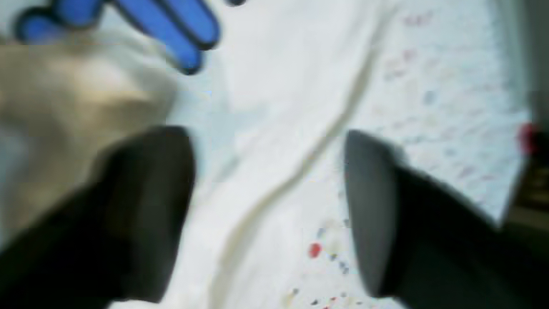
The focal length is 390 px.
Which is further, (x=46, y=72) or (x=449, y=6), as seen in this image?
(x=449, y=6)

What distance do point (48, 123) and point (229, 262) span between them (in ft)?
0.415

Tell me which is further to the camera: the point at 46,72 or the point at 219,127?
the point at 219,127

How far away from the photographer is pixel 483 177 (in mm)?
530

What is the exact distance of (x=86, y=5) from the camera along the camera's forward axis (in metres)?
0.161

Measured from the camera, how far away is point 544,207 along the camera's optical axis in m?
1.532

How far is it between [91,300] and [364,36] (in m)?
0.263

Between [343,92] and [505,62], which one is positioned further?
[505,62]

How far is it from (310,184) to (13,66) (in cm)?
18.7

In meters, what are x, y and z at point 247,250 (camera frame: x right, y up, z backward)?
(-0.017, -0.060, -0.242)

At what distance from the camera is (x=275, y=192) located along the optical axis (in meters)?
0.251

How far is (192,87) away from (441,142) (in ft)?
1.012

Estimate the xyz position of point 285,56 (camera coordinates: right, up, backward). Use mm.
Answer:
(6, 59, -241)

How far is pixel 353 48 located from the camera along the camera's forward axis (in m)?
0.284

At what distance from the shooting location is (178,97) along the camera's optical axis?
19.6 cm

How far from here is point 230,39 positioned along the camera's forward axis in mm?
212

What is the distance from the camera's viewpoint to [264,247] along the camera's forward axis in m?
0.252

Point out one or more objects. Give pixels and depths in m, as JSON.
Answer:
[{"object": "T-shirt", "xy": [287, 51], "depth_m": 0.242}]
